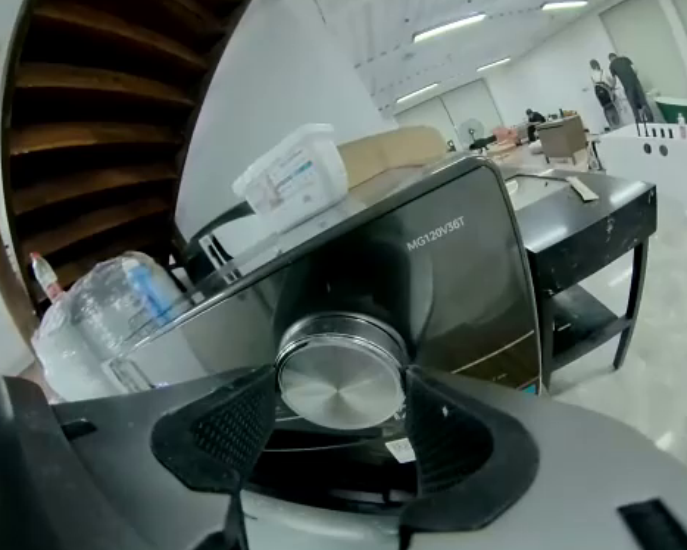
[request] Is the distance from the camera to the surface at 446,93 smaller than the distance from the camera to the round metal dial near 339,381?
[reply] no
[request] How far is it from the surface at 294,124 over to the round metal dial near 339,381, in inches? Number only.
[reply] 64.1
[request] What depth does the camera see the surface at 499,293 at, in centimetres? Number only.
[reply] 8.7
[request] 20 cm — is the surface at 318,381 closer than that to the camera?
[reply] yes
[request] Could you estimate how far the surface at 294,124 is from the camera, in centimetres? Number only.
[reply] 128.2
